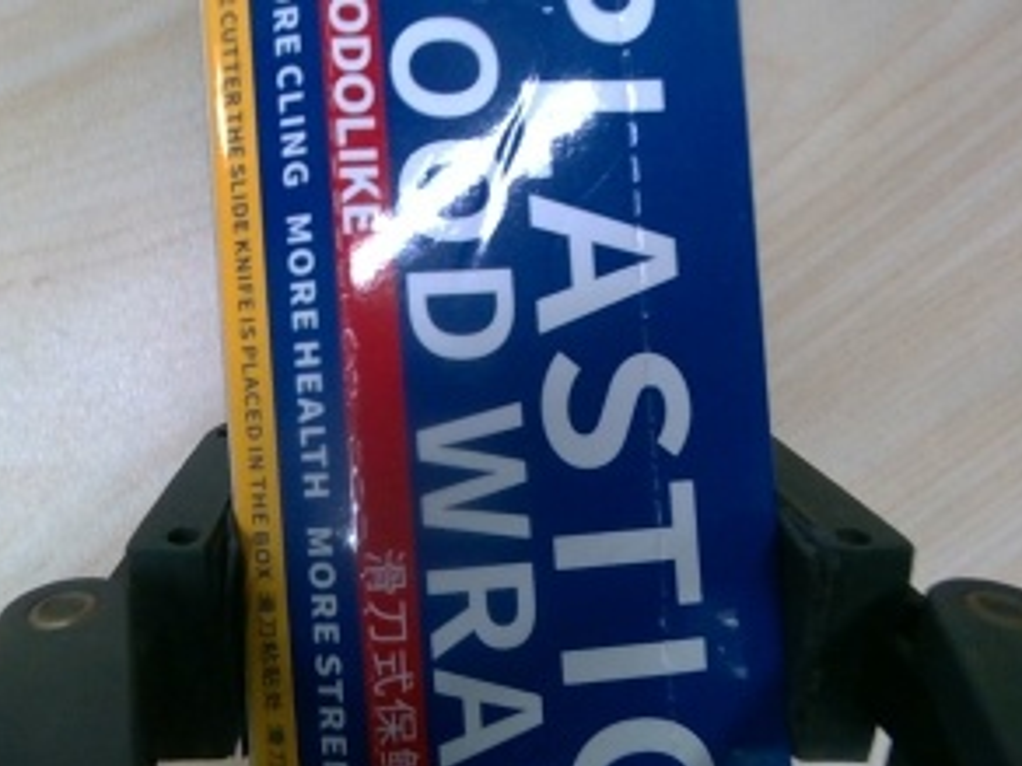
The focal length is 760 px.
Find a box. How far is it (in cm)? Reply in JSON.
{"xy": [484, 232], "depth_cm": 7.7}
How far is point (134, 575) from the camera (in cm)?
7.1
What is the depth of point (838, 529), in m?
0.073
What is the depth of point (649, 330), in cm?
7.8
